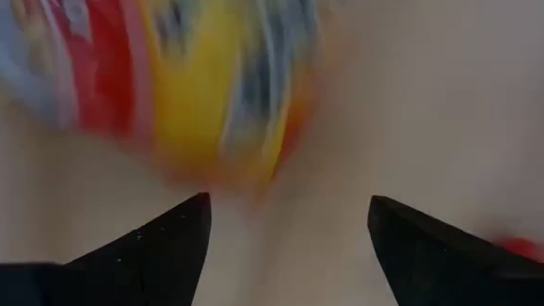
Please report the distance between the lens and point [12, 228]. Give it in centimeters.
10.6 cm

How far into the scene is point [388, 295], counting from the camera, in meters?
0.159 m

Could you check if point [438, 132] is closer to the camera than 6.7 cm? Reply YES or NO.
NO

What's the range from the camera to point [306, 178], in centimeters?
12.6 cm

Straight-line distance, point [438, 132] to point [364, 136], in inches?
1.4 in

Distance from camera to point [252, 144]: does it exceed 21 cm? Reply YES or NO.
NO

